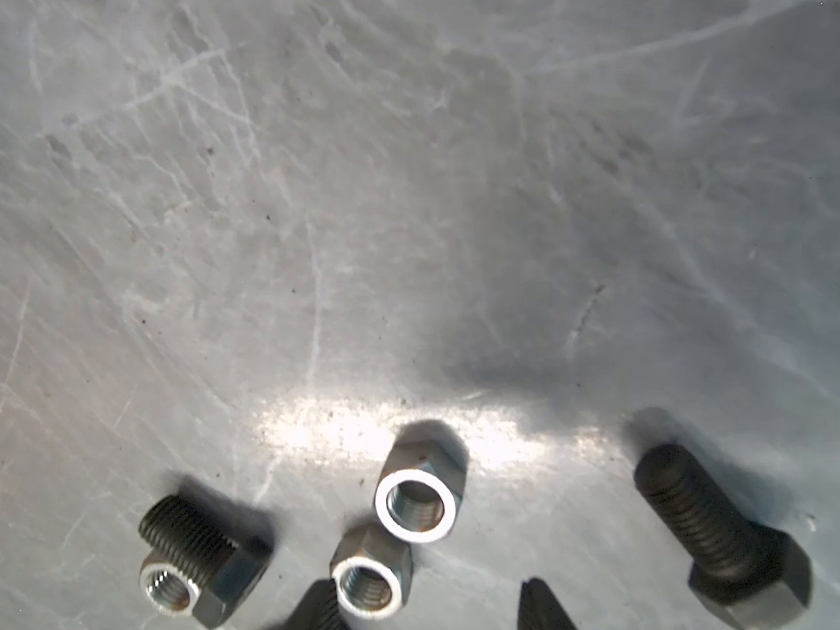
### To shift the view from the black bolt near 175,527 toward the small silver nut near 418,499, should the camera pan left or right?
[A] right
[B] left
A

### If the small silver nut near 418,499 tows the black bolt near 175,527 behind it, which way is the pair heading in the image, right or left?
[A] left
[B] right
B

